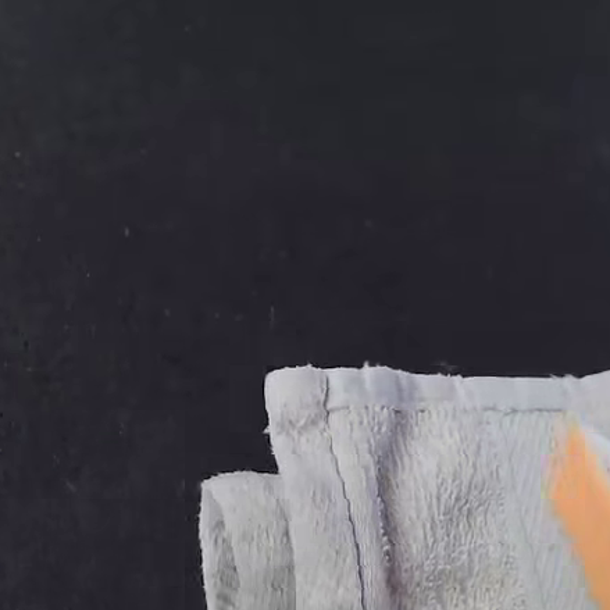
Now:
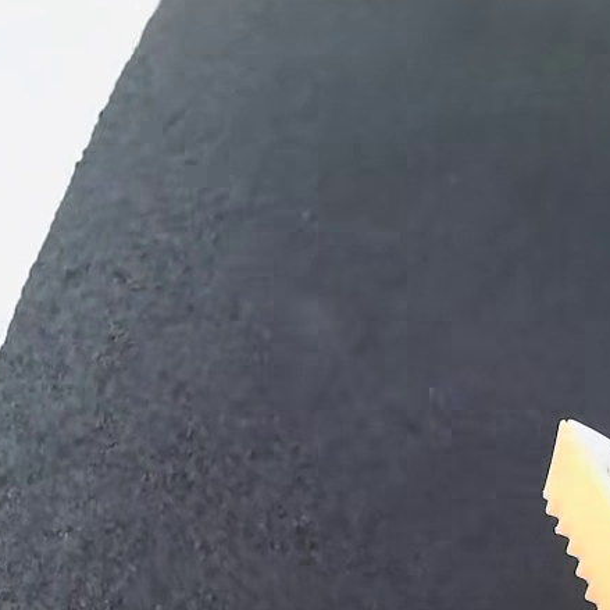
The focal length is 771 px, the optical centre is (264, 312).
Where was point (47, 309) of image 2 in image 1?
out of view
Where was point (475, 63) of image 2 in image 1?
out of view
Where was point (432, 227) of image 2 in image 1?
[26, 4]
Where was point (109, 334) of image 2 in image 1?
out of view
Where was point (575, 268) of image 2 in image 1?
[184, 16]
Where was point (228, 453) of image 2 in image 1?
out of view
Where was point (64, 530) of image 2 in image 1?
out of view
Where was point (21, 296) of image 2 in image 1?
out of view
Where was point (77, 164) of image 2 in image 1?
out of view
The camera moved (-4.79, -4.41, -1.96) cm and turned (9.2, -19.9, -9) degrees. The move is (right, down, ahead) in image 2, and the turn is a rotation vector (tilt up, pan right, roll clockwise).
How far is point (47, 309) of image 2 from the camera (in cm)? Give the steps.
In image 1: out of view, so can't triangulate
Depth ≈ 30.4 cm
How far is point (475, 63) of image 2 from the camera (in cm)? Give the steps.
In image 1: out of view, so can't triangulate
Depth ≈ 36.9 cm
